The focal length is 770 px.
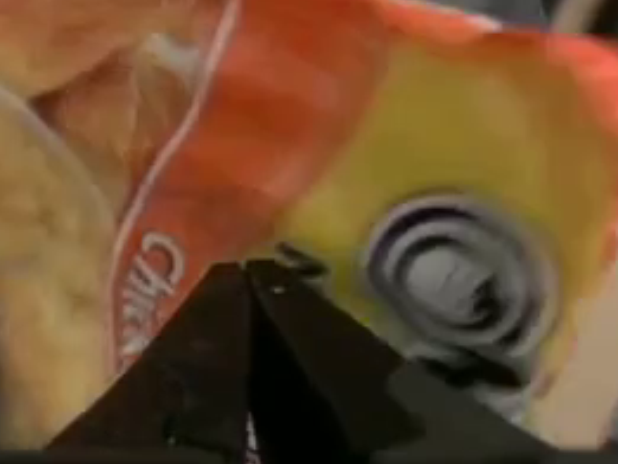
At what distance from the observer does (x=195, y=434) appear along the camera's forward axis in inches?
2.40

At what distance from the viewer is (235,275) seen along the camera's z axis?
0.100 meters

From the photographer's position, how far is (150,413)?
0.209 ft

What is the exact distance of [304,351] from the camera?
0.078 meters

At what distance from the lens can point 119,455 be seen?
0.116 feet

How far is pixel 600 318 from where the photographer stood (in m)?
0.380

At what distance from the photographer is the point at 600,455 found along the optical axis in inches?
1.57

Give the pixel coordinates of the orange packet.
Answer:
(306, 181)

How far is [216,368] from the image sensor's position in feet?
0.239
